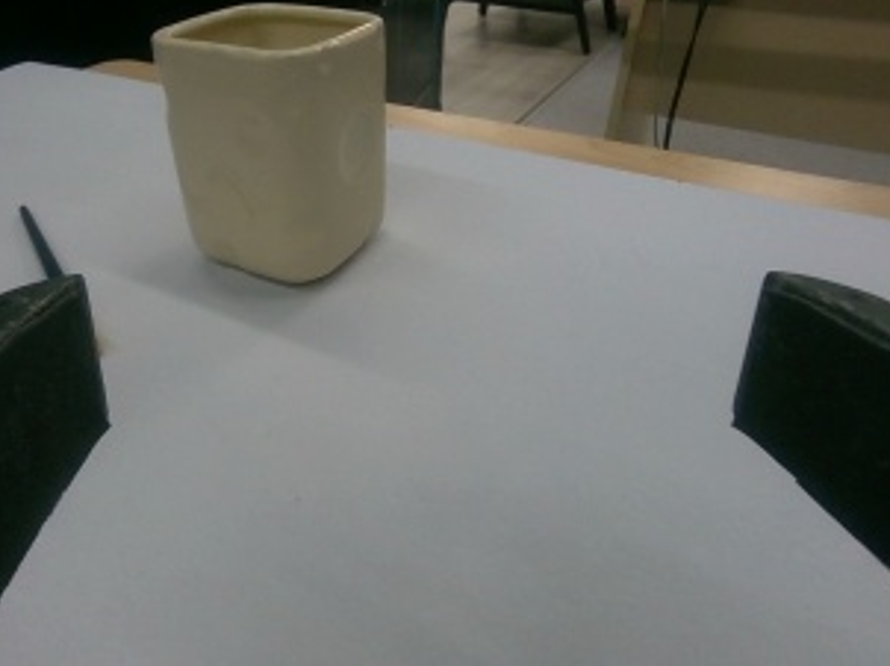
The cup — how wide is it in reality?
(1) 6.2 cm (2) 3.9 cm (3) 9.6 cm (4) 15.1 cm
3

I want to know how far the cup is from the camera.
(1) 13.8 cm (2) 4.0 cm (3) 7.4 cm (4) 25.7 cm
4

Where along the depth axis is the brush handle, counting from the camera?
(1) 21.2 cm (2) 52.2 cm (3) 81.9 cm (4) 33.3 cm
4

